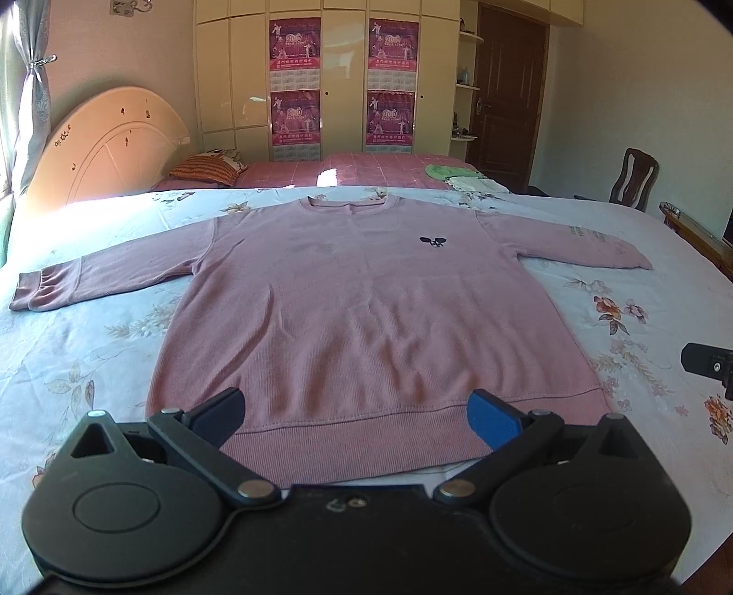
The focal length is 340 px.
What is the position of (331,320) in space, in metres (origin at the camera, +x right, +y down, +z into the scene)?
(-0.030, 0.008, 0.384)

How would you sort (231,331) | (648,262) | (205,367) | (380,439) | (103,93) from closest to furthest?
(380,439) < (205,367) < (231,331) < (648,262) < (103,93)

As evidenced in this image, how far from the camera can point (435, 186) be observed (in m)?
1.57

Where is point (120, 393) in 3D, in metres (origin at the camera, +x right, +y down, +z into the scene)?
(-0.244, 0.083, 0.284)

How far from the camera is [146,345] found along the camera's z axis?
34.2 centimetres

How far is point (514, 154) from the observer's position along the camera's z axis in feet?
9.99

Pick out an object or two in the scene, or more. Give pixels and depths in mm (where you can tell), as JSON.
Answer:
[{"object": "floral bed sheet", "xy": [69, 366], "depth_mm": 301}, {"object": "pink long-sleeved sweater", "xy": [362, 311], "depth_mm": 395}, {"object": "striped pillow", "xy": [206, 167], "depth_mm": 1697}, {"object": "wooden ledge", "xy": [697, 238]}, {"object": "wooden chair", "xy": [635, 179], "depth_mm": 1830}]

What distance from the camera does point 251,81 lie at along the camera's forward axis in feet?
6.83

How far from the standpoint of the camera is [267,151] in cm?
246.8

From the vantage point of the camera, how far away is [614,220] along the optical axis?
70.5 centimetres

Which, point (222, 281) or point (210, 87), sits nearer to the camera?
point (222, 281)

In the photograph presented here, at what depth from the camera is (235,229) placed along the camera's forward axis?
561 millimetres

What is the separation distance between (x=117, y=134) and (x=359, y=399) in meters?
1.65

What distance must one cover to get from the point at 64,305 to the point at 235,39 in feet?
8.32

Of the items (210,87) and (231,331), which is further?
(210,87)

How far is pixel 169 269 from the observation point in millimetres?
451

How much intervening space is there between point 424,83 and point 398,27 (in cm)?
52.7

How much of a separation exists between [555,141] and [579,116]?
453 mm
